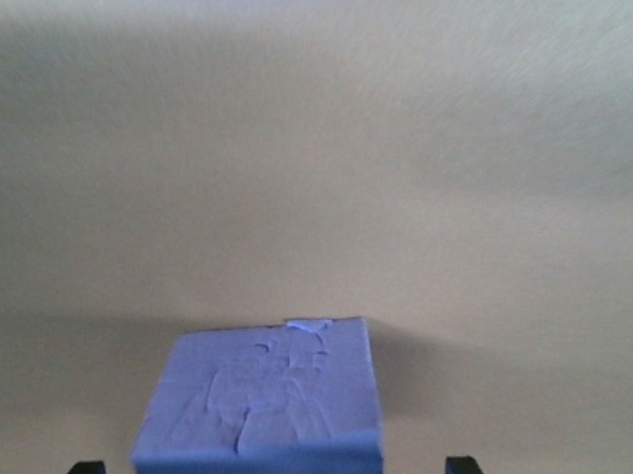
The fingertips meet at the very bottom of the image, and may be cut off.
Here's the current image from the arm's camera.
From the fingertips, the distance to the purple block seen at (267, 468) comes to 1 inch.
